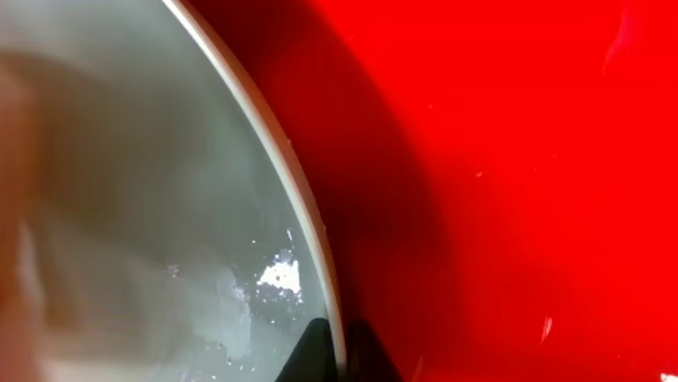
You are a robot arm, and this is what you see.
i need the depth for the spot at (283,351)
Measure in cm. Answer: 11
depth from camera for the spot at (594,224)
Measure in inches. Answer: 3
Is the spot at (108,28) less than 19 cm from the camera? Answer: Yes.
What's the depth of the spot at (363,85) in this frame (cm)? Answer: 8
